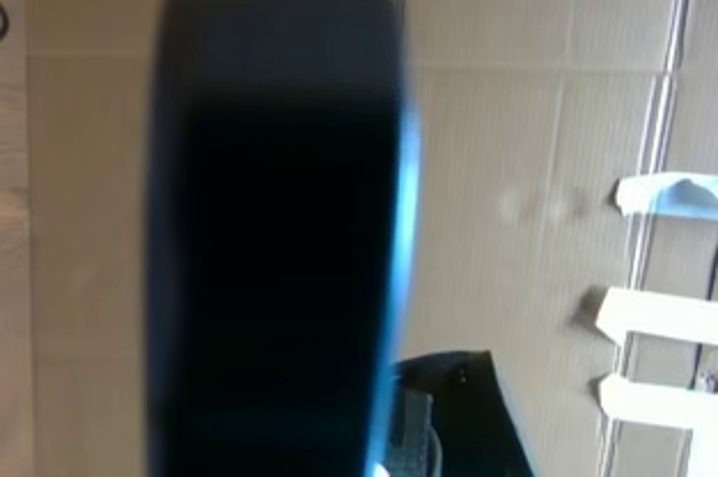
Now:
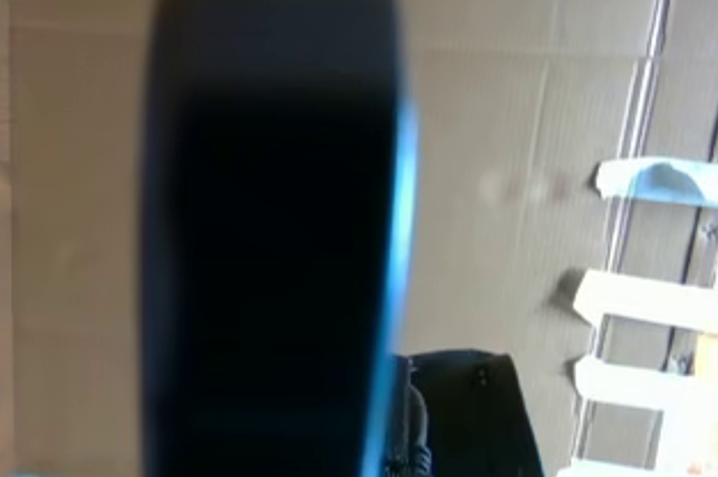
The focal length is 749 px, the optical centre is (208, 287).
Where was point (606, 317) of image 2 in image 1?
[630, 335]
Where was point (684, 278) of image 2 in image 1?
[710, 295]
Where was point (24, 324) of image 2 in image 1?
[42, 349]
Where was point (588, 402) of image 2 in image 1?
[614, 422]
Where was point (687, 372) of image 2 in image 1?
[715, 390]
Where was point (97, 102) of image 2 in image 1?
[113, 127]
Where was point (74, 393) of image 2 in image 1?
[93, 417]
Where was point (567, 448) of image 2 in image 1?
[594, 468]
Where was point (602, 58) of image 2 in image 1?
[619, 74]
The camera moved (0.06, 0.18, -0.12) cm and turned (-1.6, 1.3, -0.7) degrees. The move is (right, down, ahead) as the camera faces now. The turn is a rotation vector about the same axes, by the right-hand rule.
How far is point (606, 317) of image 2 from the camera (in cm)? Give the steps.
Same point in image 1: (630, 335)
Lens distortion: small
With the camera's turn undone = (630, 335) rotated by (1.6, -1.3, 0.7) degrees = (607, 319)
Parallax in y = 319 - 317 = 2 px, too small to triangulate
Depth by eye ≈ 91.5 cm
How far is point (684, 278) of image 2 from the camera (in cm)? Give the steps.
Same point in image 1: (710, 295)
Lens distortion: small
With the camera's turn undone = (710, 295) rotated by (1.6, -1.3, 0.7) degrees = (686, 280)
Parallax in x = 686 - 684 = 2 px, too small to triangulate
Depth by eye ≈ 89.5 cm
